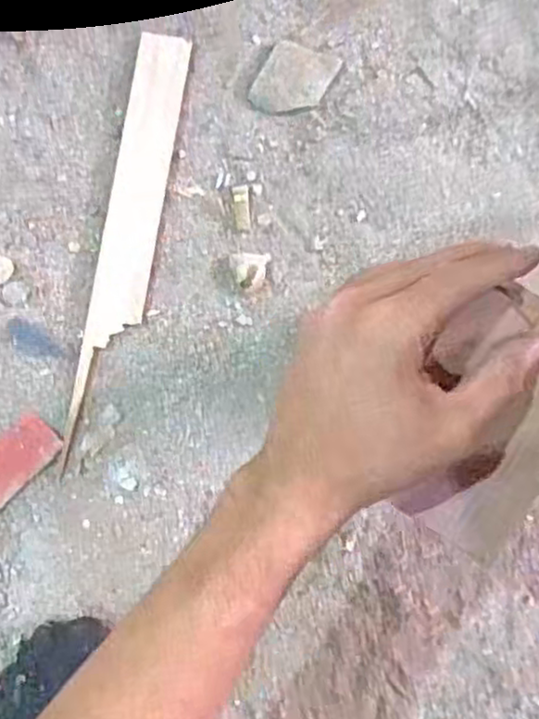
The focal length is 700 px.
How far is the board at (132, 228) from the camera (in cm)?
49.7
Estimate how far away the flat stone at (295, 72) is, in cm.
50.5
